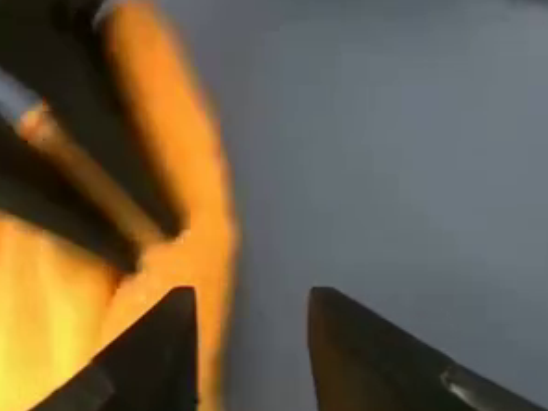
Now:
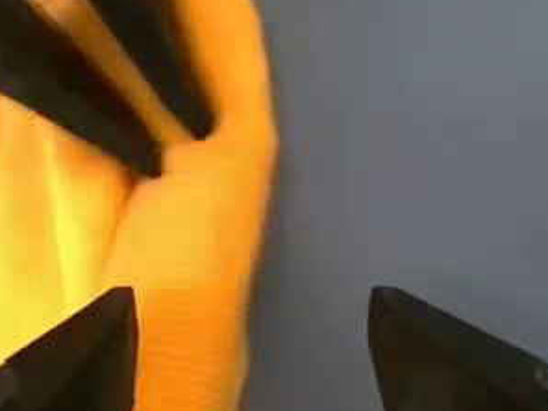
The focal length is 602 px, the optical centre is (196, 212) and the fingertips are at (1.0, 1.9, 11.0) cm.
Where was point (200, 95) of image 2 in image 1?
[168, 201]
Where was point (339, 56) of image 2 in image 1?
[290, 163]
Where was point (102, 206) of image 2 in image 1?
[91, 302]
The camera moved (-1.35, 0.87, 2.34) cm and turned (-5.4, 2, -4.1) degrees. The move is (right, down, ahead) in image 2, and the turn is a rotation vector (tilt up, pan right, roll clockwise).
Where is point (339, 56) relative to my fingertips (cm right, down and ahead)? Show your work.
Same point in image 1: (290, 163)
Lens distortion: small
Without the rotation = (290, 163) rotated by (5.4, -2, 4.1) degrees = (275, 112)
Disparity in x = 275 - 339 = -64 px
Pixels from centre = 275 - 196 = 79 px
Depth = (focal length · move right - pixels from centre · move ahead) / disparity = (602 · (-1.35) - 79 · 2.34) / (-64) = (-812.7 - 184.86) / (-64) = -997.56 / (-64) = 15.6 cm
Right of the camera = (x - centre x) · depth / focal length = (339 - 196) · 15.6 / 602 = 3.7 cm
Down from the camera = (y - centre y) · depth / focal length = (56 - 212) · 15.6 / 602 = -4.0 cm
From the fingertips = (right, down, depth) - fingertips = (3.7, -4.0, 15.6) - (1.0, 1.9, 11.0) = (2.7, -5.9, 4.6) cm
Between the fingers? no
